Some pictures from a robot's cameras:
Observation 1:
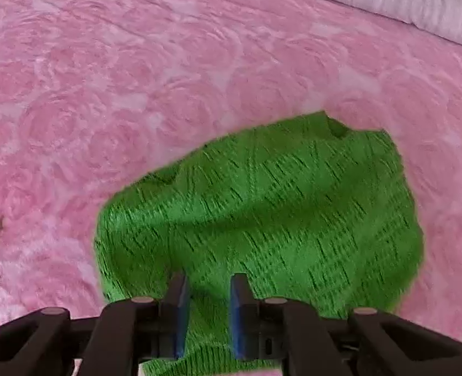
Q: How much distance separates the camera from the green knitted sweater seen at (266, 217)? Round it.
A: 45 centimetres
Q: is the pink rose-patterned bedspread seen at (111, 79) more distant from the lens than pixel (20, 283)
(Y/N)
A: Y
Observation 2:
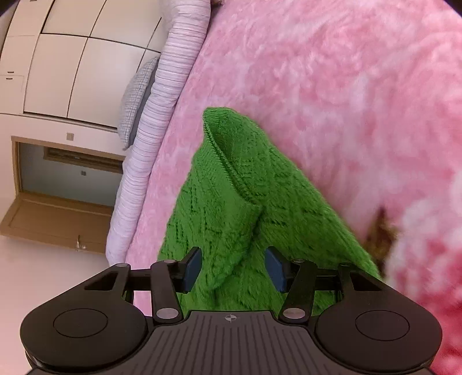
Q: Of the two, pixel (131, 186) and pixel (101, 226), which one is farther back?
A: pixel (101, 226)
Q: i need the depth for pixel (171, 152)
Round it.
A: 60 centimetres
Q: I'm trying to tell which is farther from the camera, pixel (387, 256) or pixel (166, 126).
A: pixel (166, 126)
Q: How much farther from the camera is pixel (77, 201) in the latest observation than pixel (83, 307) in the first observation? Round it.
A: 179 centimetres
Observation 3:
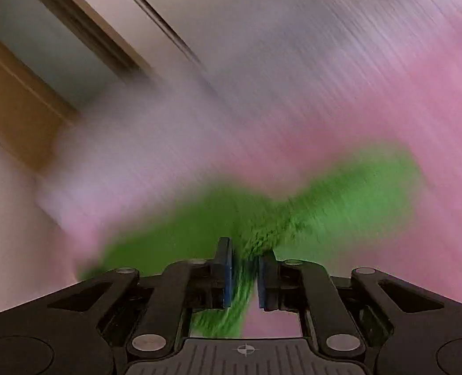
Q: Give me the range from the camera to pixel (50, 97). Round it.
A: 226 centimetres
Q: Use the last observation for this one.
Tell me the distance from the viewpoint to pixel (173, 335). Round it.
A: 6 centimetres
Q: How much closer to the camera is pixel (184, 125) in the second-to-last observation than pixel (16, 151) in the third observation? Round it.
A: 126 centimetres
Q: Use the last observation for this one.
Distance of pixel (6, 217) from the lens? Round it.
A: 172 centimetres
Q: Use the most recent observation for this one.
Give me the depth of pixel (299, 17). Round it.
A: 78 centimetres
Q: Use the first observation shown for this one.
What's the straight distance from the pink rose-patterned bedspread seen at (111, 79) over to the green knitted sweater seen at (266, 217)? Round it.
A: 35 centimetres
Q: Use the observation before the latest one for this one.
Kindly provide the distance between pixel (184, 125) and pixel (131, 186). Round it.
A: 44 centimetres
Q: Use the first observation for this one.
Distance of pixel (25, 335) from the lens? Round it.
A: 8 centimetres
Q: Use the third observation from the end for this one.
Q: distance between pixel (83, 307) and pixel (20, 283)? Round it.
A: 8 centimetres
